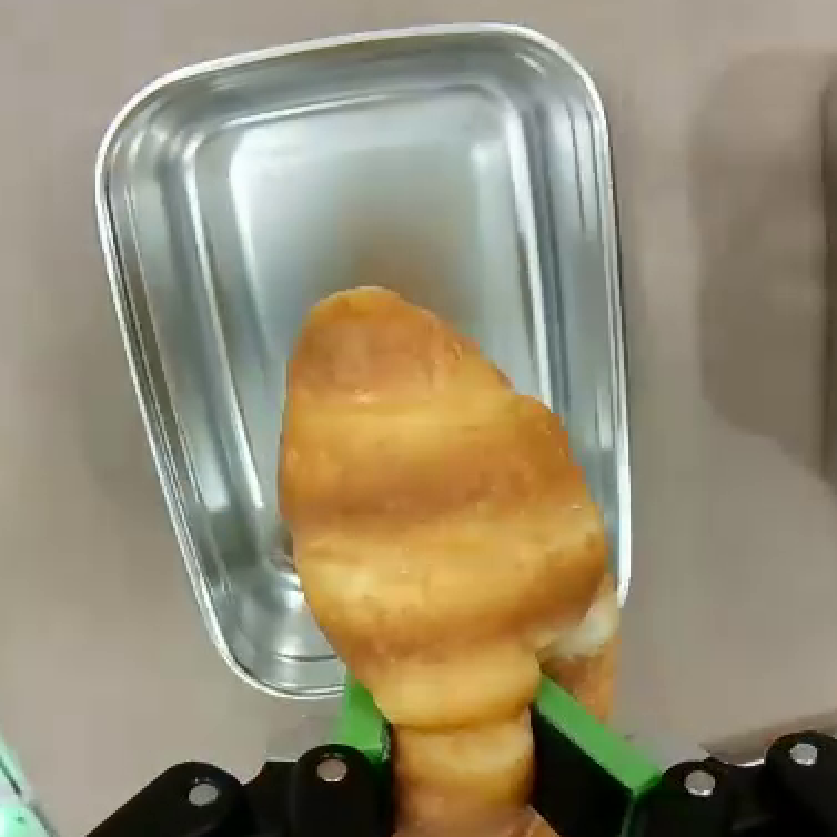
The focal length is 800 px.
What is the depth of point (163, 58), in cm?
21.7
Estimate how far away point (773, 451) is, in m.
0.288
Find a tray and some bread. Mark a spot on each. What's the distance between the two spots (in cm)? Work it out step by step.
Tray: pixel (422, 163), depth ≈ 23.0 cm
Bread: pixel (440, 513), depth ≈ 11.0 cm
Difference across the image ≈ 9.4 cm
Depth difference = 23.0 - 11.0 = 12.0 cm
Total distance = √(difference across the image² + depth difference²) = √(9.4² + 12.0²) = 15.2 cm
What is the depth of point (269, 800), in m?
0.099
